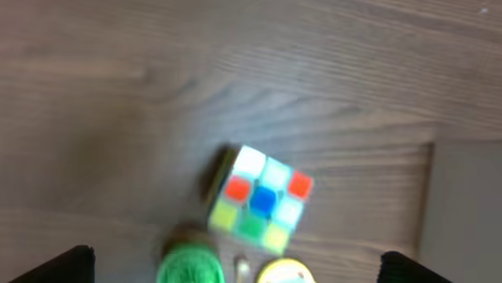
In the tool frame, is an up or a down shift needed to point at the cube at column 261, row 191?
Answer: down
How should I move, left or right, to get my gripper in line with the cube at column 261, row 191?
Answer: right
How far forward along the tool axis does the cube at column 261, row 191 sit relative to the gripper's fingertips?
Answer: 9.9 cm
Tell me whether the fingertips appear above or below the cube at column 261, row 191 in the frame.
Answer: below
